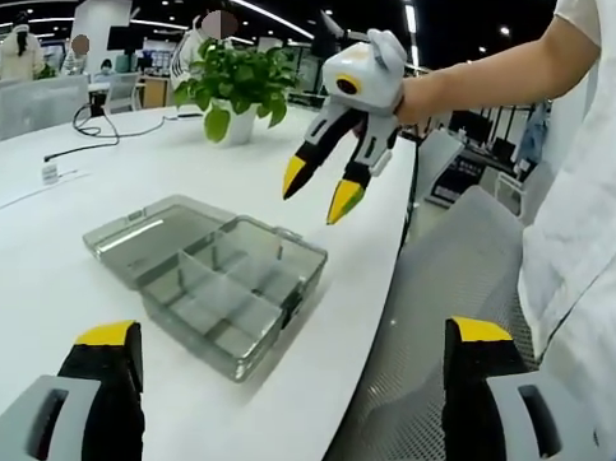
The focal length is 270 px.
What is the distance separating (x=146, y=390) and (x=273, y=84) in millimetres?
697

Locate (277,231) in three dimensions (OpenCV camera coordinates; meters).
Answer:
(-0.036, 0.001, 0.312)

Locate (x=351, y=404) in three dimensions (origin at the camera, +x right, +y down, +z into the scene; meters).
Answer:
(0.040, 0.153, 0.198)

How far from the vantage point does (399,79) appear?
22.5 cm

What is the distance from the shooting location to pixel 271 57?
610mm

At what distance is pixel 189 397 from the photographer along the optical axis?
163mm

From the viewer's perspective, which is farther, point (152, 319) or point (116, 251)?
point (116, 251)

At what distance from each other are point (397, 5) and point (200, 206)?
4758 millimetres

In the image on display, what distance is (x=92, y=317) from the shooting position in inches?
7.26

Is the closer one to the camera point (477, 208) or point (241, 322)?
point (241, 322)

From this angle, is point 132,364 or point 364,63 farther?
point 364,63

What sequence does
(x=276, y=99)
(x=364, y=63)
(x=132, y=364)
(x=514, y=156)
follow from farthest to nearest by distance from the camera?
(x=514, y=156)
(x=276, y=99)
(x=364, y=63)
(x=132, y=364)

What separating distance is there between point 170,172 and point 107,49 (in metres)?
3.616

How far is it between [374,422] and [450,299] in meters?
0.137

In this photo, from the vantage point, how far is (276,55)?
62.3 centimetres

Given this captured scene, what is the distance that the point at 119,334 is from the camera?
3.10 inches

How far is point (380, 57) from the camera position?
0.209 m

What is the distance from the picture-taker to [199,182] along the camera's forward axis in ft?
1.561

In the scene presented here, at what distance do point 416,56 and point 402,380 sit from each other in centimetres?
584.1

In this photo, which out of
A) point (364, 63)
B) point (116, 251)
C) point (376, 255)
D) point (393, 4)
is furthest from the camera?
point (393, 4)

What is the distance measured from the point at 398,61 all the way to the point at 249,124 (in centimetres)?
59.7

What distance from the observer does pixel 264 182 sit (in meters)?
0.537

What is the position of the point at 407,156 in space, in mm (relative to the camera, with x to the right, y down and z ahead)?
(470, -340, 1166)
